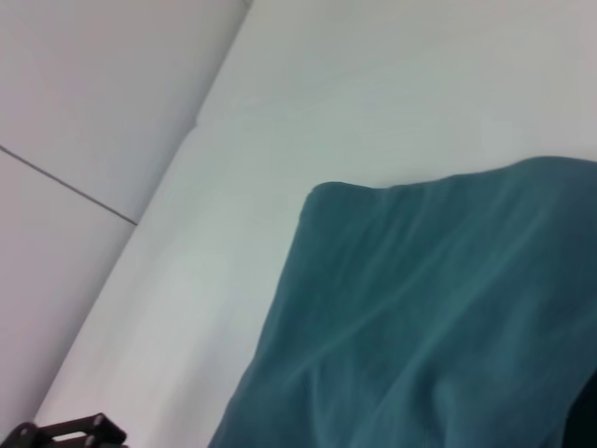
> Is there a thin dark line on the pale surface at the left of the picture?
Yes, a thin dark line runs across the pale surface at the left.
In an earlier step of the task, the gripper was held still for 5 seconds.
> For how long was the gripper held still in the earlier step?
5 seconds
> What depth does the camera see pixel [117, 17] at?
76.9 cm.
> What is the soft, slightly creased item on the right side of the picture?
A piece of cloth
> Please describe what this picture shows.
A piece of teal fabric appears in front of a plain, pale surface, with a panelled surface at the left and a small part of a dark object at the lower-left edge.
